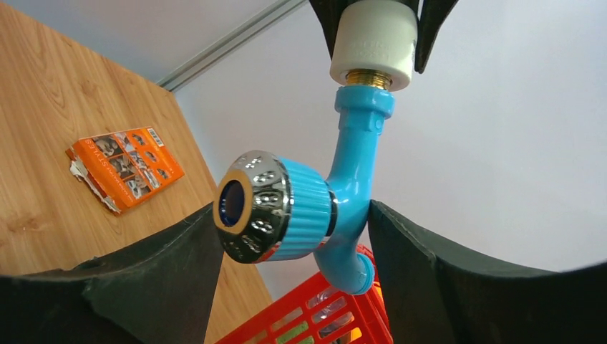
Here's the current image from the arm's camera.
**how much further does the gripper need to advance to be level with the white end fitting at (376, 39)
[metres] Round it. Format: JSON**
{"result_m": 0.04}

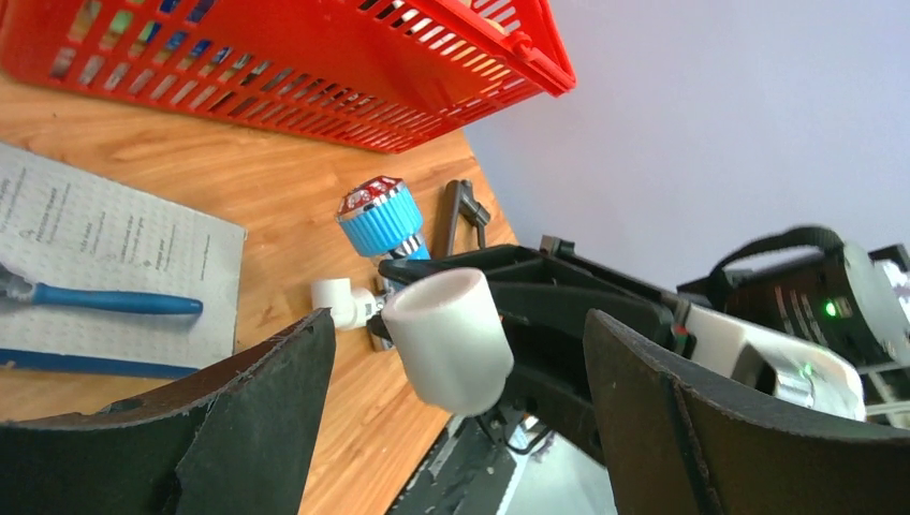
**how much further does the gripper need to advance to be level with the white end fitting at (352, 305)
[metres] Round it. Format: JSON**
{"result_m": 0.15}

